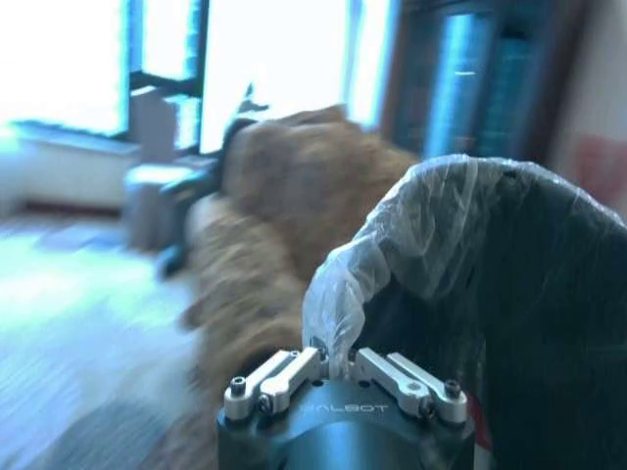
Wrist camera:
**Compared with the spot at 359,41, is the spot at 611,280 closer to the camera? Answer yes or no.**
Yes

**Compared with the spot at 400,18, is the spot at 171,61 farther from the camera? Answer yes or no.**
No

**From the camera, how far is the spot at 168,137? Report lengths in metres.**
2.42 m

**Taking 1 m as the threshold, is the spot at 179,87 beyond it from the camera? Answer yes or no.**
Yes

**Report the depth value at the spot at 146,65. Report lengths in metres.**
2.49 m

